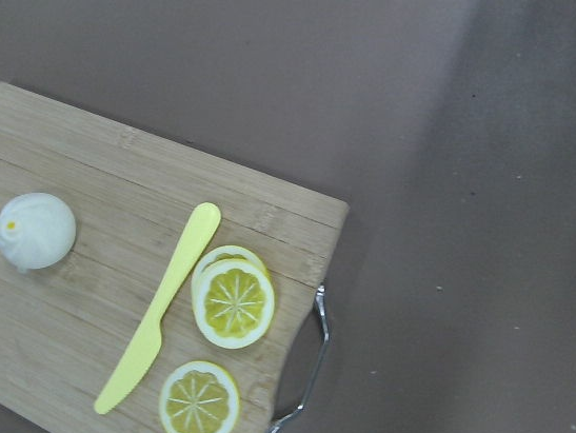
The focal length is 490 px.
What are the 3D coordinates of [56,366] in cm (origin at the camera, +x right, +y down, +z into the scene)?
(-17.7, 11.5, 38.0)

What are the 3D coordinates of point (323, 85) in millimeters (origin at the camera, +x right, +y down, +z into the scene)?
(28, -103, 381)

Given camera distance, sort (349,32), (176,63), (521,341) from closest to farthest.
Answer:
(521,341), (349,32), (176,63)

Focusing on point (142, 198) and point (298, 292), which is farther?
point (142, 198)

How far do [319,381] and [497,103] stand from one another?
23.8 centimetres

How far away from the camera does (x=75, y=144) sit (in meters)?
0.407

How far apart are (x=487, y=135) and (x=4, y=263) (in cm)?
39.1

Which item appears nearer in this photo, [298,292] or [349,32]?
[298,292]

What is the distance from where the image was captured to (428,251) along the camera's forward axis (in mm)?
344

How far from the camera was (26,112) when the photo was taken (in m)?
0.423

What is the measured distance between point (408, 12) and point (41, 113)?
0.315 metres

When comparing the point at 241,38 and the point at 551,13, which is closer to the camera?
the point at 551,13

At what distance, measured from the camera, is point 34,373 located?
1.258ft

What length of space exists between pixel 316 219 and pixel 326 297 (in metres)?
0.058

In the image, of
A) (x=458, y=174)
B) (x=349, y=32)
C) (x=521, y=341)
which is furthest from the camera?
(x=349, y=32)

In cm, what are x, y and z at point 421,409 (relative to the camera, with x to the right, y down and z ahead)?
(9.1, 13.1, 32.9)

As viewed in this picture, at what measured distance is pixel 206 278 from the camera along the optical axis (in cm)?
34.7

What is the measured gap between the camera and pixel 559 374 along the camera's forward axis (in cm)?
31.3

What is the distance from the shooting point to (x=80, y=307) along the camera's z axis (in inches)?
15.08

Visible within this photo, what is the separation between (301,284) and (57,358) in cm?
19.9

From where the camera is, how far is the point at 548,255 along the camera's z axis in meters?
0.326

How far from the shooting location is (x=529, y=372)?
31.8 cm

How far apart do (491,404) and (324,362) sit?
0.114m
